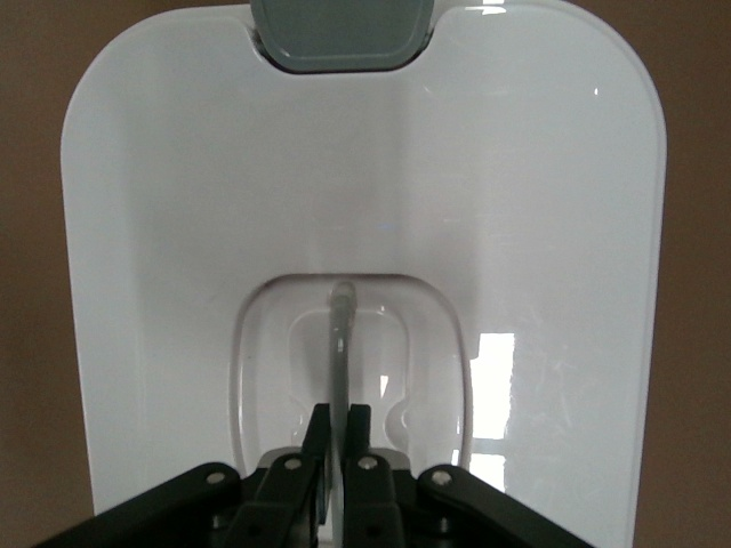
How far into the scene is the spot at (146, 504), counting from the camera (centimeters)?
The spot at (146, 504) sits about 10.0 cm away.

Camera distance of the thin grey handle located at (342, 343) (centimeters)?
Looks like 16.9 cm.

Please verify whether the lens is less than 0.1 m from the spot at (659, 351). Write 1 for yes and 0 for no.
0

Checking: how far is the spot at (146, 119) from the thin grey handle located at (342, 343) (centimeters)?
Roughly 11.3 cm in a straight line.

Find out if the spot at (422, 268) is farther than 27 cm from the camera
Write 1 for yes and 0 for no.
0

